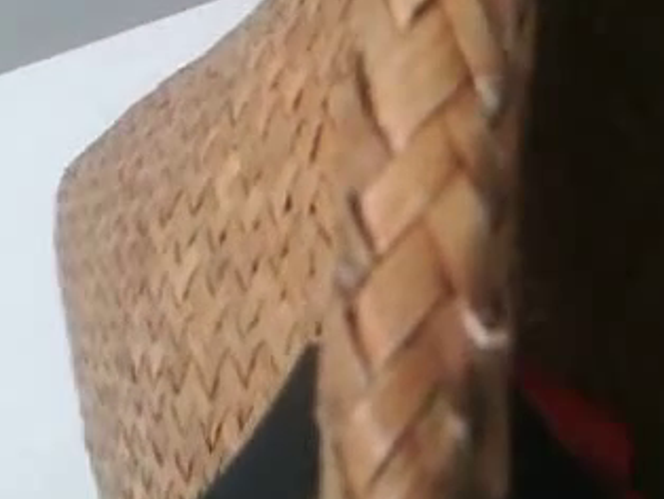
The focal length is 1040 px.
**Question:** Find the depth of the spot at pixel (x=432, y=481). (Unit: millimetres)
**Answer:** 74 mm

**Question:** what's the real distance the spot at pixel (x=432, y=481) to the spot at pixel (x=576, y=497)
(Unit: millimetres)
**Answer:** 17 mm

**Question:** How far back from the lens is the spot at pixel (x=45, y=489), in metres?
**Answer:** 0.485 m

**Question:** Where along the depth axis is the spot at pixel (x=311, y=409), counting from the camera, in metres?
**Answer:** 0.097 m

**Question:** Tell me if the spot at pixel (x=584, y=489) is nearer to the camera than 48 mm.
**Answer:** no

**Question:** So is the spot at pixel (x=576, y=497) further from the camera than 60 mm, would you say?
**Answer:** yes

